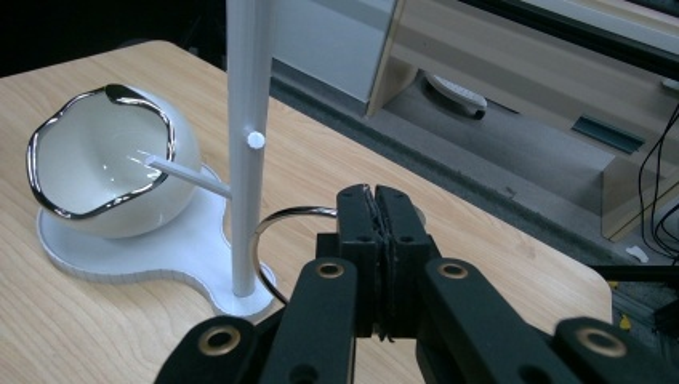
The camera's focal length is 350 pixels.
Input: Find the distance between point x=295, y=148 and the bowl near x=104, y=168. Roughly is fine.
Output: Best guess: 0.23 m.
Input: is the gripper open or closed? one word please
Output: closed
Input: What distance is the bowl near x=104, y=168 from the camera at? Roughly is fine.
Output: 0.34 m or so.
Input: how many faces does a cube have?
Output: a cube has six faces.
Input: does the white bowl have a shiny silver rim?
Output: yes, it does
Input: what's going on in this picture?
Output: a black gripper is holding a thin metallic ring over a wooden table, next to a white stand with a post and a rounded white bowl with a wavy silver rim.
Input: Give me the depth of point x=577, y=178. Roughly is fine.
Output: Its depth is about 1.69 m.
